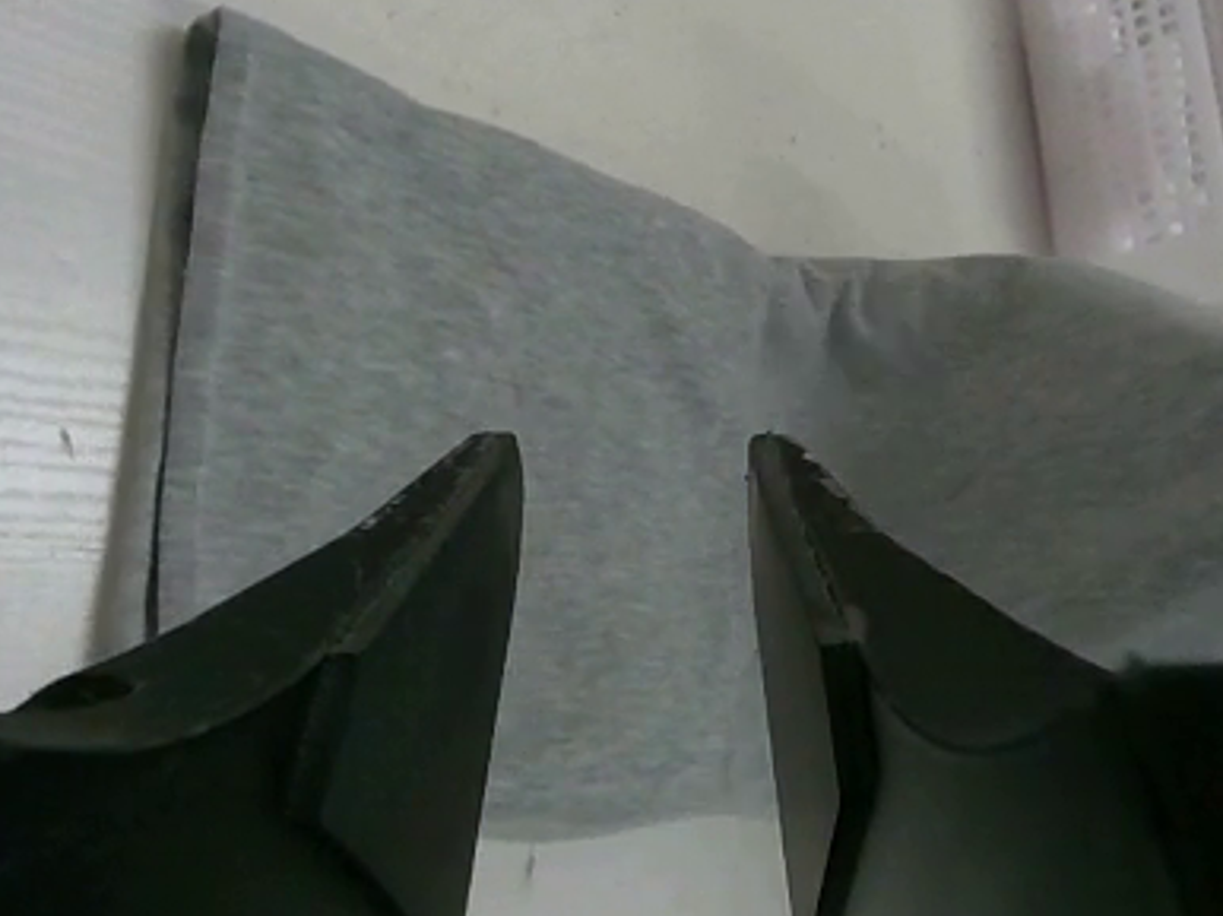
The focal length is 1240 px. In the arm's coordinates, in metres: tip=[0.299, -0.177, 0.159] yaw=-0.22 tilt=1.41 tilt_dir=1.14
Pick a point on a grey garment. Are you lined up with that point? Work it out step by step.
Grey garment: at (1151, 480)
Spot straight below the gripper: (49, 608)
Error right in the picture ≈ 0.243 m
Error up in the picture ≈ 0.057 m
Picture right, in the arm's axes = (cos(yaw), sin(yaw)) = (cos(-0.22), sin(-0.22)) = (0.976, -0.218)
Picture up, in the arm's axes = (-sin(yaw), cos(yaw)) = (0.218, 0.976)
Move = error right * picture right + error up * picture up = 0.243 * (0.976, -0.218) + 0.057 * (0.218, 0.976) = (0.250, 0.003) m
New position = tip + move = (0.299, -0.177) + (0.250, 0.003) = (0.549, -0.174) m
Length of the move = sqrt(0.250^2 + 0.003^2) = 0.250 m
Lined up (within 0.02 m)? 0.250 >= 0.02, so no
